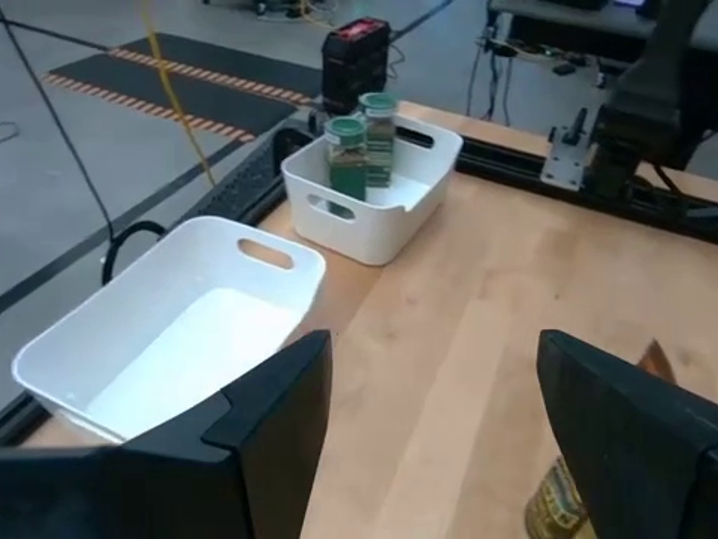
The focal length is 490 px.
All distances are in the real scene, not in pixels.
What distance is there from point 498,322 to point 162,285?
308mm

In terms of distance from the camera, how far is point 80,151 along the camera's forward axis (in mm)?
2299

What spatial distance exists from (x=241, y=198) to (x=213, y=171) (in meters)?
1.743

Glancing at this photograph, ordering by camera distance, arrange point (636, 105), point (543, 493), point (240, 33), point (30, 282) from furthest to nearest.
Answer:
point (240, 33) > point (30, 282) > point (636, 105) > point (543, 493)

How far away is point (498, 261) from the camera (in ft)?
1.748

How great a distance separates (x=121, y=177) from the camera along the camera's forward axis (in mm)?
2151

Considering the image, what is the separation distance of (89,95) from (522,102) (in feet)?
8.091

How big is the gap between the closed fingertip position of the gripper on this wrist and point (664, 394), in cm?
4.9

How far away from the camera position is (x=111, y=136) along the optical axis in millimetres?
2410

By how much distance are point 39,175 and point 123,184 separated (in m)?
0.369

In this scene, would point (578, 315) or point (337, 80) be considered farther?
point (337, 80)

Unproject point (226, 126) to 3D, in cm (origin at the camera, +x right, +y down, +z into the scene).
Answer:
(-67.8, -73.7, 254.9)

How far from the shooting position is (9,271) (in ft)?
5.529

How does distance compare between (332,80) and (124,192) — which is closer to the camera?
(124,192)

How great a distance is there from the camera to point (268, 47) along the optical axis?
345.7cm

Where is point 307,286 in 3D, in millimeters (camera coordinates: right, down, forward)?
(-44, 15, 422)

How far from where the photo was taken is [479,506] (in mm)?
333

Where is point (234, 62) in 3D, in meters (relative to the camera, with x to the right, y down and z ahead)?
(-0.808, -1.349, 3.212)

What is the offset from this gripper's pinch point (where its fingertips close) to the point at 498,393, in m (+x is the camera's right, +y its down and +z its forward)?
(0.102, 0.085, 0.296)

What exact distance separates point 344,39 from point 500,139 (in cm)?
203.2

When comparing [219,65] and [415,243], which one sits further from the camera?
[219,65]

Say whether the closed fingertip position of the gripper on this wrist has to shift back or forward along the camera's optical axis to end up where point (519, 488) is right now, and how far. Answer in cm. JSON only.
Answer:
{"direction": "forward", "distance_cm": 23.5}

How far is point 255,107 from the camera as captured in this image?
2.733 m

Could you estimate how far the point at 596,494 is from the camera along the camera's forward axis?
79 mm

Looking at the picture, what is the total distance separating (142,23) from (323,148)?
3.860m

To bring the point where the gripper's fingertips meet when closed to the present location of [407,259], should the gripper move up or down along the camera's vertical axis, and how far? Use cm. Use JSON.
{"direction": "up", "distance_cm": 3.1}

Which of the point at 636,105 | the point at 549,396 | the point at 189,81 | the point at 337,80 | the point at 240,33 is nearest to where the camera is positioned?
the point at 549,396
